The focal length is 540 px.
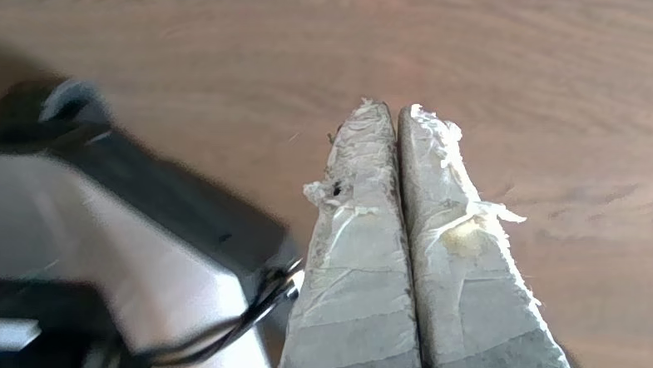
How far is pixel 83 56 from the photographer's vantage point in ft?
1.897

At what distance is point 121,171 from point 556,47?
41.7 cm

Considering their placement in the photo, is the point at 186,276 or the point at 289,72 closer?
the point at 186,276

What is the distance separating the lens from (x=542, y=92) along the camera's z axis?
540mm

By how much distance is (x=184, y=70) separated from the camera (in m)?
0.572

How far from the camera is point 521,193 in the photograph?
589mm

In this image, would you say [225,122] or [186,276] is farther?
[225,122]

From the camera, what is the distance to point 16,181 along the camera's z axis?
1.242 ft

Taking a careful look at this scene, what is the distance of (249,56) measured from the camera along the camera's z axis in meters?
0.559

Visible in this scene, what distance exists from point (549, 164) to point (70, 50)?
0.526 m

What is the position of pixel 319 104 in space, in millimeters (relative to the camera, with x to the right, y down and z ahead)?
(-8, -84, 571)

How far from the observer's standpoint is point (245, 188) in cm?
61.9

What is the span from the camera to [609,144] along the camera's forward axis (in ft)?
1.819

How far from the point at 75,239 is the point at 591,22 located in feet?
1.617

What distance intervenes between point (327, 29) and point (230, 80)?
117 mm

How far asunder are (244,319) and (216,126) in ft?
0.793

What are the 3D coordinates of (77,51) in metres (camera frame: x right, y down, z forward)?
(-0.264, -0.141, 0.577)

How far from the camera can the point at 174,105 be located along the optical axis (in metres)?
0.589

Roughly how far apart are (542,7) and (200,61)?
1.147 ft

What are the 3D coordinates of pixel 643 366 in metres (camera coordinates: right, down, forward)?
(0.401, 0.231, 0.676)
